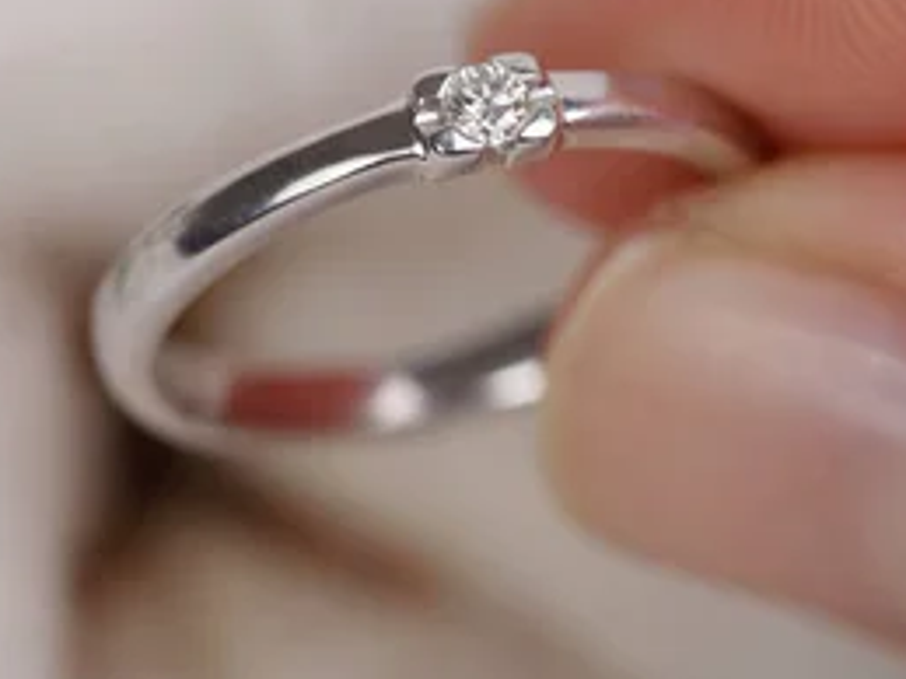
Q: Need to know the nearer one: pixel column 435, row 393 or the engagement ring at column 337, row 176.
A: The engagement ring at column 337, row 176
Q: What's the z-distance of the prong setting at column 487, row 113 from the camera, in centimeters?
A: 9.5 centimeters
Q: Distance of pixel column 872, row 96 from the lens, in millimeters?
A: 104 millimeters
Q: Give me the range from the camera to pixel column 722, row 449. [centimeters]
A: 10.1 centimeters
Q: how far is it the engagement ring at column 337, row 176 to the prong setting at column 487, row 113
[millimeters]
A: 4 millimeters
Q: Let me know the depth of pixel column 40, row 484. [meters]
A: 0.111 meters
